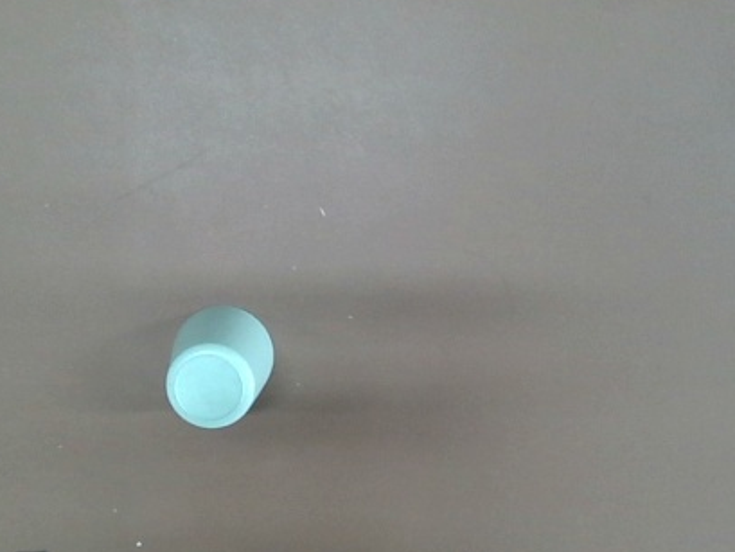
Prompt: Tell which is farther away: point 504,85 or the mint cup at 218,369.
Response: Point 504,85

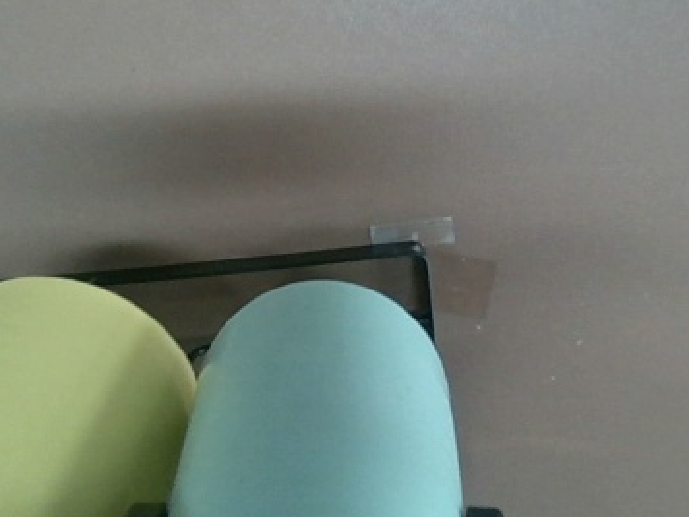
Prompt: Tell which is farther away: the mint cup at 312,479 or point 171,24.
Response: Point 171,24

